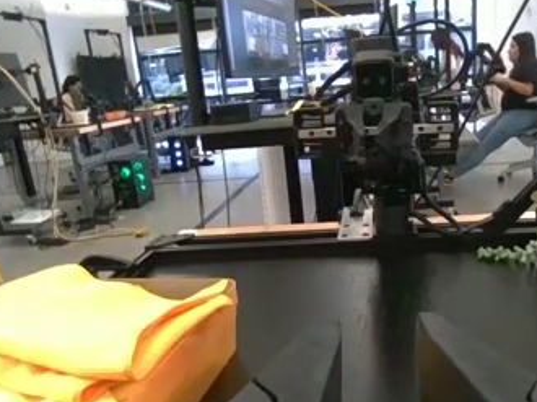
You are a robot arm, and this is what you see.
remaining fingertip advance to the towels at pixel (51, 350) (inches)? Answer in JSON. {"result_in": 7.9}
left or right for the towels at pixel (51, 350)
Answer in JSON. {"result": "left"}
